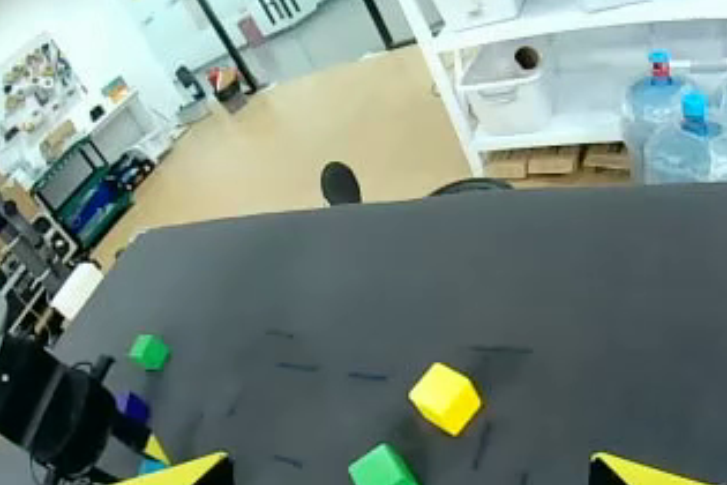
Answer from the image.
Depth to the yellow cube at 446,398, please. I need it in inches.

11.7 in

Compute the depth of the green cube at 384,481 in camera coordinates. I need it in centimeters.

27.5 cm

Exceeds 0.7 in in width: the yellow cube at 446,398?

yep

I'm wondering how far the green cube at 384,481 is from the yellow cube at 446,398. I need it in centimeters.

6.4 cm

